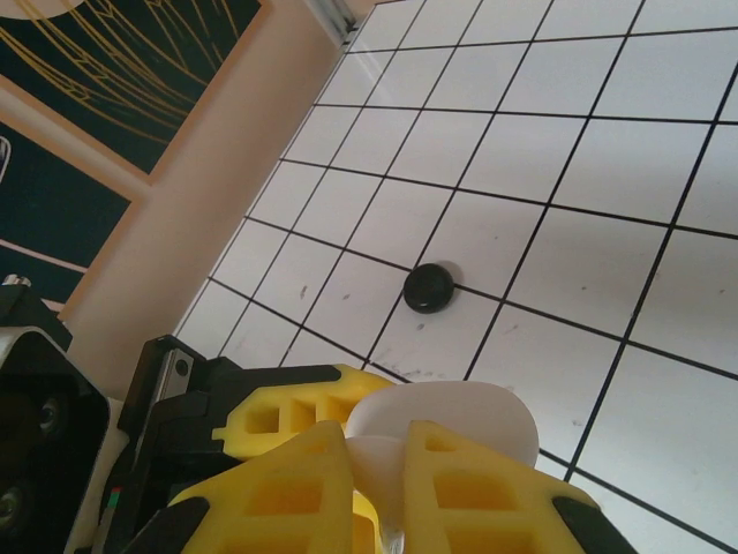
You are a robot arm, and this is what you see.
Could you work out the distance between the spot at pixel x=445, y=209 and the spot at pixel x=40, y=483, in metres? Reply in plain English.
Around 0.421 metres.
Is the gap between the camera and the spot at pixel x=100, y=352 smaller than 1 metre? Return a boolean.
true
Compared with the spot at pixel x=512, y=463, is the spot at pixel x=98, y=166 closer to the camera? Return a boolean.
false
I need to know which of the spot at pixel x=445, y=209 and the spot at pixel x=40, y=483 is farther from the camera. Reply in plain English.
My answer is the spot at pixel x=445, y=209.
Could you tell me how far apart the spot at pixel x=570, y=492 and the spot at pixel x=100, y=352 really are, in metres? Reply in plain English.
It's about 0.692 metres.
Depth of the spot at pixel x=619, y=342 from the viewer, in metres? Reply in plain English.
About 0.337 metres.
